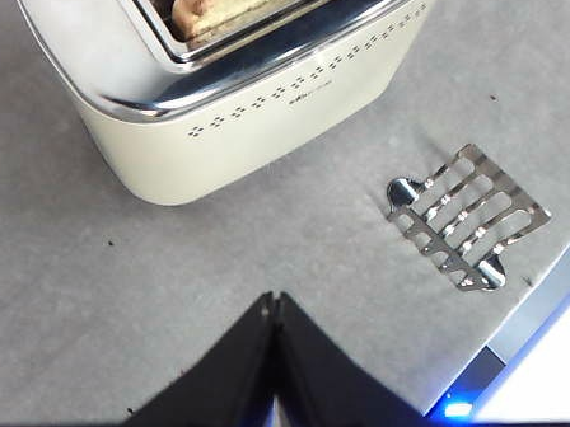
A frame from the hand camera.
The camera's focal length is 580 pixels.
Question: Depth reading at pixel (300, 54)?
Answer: 12.0 in.

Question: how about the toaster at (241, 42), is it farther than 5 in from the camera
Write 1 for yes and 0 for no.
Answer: 1

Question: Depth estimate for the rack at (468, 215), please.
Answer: 18.8 in.

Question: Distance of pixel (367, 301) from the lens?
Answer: 17.8 in.

